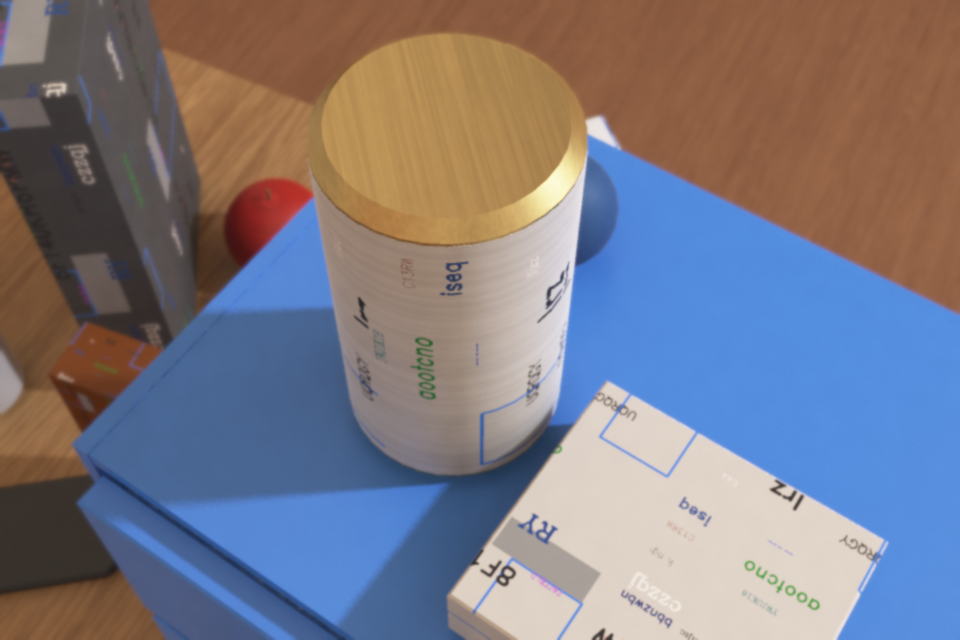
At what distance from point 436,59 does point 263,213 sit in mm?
585

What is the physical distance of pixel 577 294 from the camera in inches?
15.55

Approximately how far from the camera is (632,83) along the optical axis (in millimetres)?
1895

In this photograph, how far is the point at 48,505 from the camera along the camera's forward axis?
79.0 centimetres

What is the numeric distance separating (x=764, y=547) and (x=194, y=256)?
2.176 feet

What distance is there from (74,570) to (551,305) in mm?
568

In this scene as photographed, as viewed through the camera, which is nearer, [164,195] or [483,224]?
[483,224]

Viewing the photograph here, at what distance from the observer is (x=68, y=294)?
0.744 m

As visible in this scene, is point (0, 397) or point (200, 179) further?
point (200, 179)

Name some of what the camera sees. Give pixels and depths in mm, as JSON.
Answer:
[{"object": "can", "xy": [450, 243], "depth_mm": 258}]

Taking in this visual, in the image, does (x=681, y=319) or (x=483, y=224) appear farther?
(x=681, y=319)

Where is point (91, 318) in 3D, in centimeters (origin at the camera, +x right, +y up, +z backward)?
(-25.3, 0.1, -76.8)

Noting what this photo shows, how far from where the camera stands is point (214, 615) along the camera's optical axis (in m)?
0.363

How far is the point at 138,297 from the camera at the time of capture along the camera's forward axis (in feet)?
2.473

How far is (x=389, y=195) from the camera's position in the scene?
26.1 centimetres

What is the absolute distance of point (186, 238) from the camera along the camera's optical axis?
0.874 metres

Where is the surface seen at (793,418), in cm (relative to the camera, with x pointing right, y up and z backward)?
(9.8, -3.1, -36.9)

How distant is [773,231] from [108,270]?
0.459 meters
